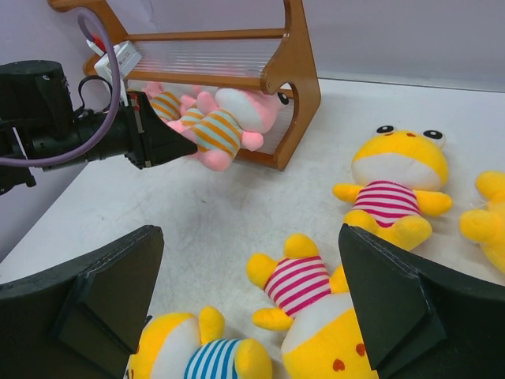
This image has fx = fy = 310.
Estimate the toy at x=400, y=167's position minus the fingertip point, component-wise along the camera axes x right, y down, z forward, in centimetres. 19.2, -4.5, 24.2
